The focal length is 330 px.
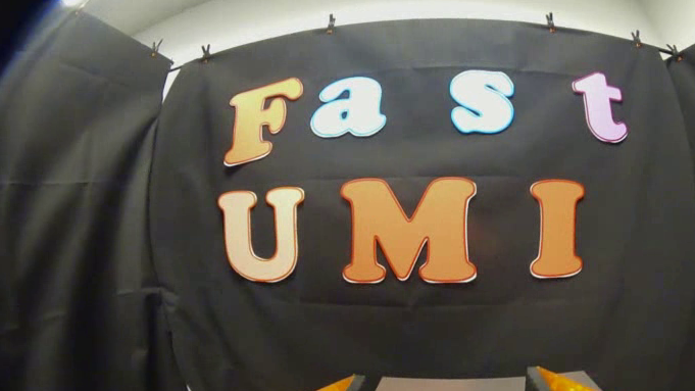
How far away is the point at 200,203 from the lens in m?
1.09

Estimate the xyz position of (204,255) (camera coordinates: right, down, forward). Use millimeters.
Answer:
(-504, 208, 1067)

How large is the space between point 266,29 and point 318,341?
141.5 cm

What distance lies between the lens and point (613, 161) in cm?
82.1

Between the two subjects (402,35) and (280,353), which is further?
(402,35)

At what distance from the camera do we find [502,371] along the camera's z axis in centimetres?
75.8

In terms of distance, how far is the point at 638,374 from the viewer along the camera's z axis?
0.62 meters

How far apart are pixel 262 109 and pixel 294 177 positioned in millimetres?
324

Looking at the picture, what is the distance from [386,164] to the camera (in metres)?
0.97

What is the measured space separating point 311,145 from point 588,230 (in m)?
0.90

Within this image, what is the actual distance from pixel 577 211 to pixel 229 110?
123.3 cm

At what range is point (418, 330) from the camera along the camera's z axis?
84.3 cm

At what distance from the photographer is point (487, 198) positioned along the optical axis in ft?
2.88

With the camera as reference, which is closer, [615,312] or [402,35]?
[615,312]

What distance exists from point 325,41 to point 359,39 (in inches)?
5.13

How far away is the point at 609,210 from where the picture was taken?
78.9 centimetres

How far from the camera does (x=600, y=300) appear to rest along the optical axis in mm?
737

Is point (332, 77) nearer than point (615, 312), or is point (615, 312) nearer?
point (615, 312)

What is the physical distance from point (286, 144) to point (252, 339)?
0.71m

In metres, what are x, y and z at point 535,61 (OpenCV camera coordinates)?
(0.605, -0.577, 0.964)

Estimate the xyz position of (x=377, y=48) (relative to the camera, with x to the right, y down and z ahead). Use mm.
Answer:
(66, -608, 1101)
